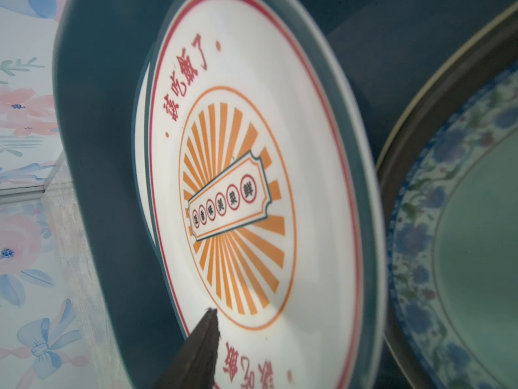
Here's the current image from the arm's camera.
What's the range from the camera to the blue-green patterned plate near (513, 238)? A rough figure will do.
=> 7cm.
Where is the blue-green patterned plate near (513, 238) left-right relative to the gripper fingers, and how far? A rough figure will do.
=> Right by 8cm.
